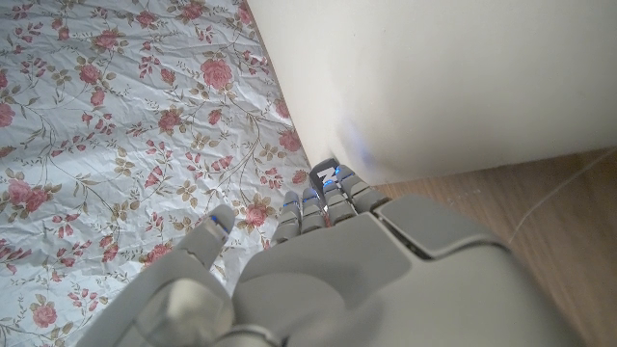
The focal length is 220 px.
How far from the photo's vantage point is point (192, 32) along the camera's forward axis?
24.52 inches

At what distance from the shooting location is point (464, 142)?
0.106 m

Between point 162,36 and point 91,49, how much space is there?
187mm

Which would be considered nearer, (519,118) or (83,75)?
(519,118)

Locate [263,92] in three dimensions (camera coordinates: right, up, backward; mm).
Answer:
(-115, 227, -618)

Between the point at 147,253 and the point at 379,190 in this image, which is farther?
the point at 147,253

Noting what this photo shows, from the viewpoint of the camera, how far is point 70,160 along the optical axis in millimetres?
539

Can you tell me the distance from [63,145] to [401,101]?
30.98 inches

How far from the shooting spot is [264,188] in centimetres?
56.7

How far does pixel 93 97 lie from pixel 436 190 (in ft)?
2.646

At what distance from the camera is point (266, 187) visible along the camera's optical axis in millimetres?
568

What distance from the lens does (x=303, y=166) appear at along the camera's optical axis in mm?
596

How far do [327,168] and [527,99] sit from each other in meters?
0.213

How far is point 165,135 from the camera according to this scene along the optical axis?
56.7cm

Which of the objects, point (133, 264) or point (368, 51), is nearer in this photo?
point (368, 51)

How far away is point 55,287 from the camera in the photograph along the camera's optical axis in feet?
1.599

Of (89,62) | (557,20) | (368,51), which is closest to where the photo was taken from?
(557,20)

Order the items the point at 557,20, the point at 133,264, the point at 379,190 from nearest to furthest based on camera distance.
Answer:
1. the point at 557,20
2. the point at 379,190
3. the point at 133,264

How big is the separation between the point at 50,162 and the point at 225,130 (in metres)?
0.424

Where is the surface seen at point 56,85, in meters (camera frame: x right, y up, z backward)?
(-0.649, 0.225, -0.568)

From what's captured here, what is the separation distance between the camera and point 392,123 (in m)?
0.154

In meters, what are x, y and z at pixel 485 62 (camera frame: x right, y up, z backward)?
(0.072, 0.042, -0.085)

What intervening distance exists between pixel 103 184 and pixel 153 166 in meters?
0.126
